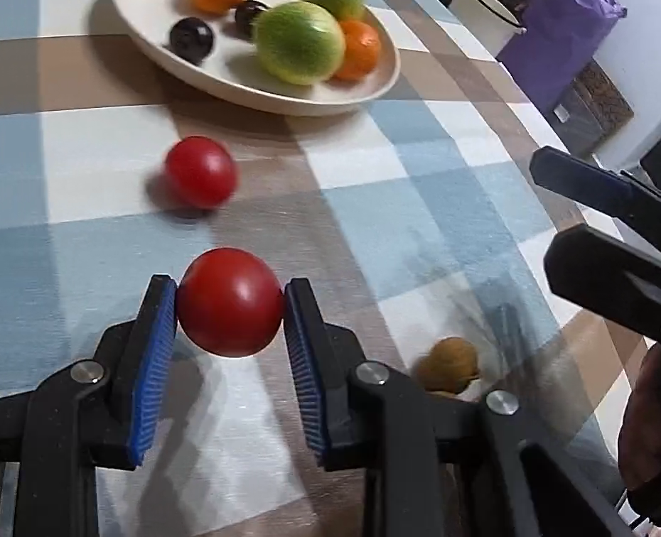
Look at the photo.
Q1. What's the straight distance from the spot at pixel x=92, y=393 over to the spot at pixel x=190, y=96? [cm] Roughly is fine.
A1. Somewhere around 18 centimetres.

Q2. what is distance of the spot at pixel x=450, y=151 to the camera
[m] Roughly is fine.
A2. I'd estimate 0.29 metres.

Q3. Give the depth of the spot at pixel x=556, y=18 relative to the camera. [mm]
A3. Its depth is about 1093 millimetres.

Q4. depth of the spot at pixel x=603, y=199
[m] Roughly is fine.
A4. 0.18 metres.

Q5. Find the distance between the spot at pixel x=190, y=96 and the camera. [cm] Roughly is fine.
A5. About 21 centimetres from the camera.

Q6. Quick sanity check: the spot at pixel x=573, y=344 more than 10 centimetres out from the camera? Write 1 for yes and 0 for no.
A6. 1

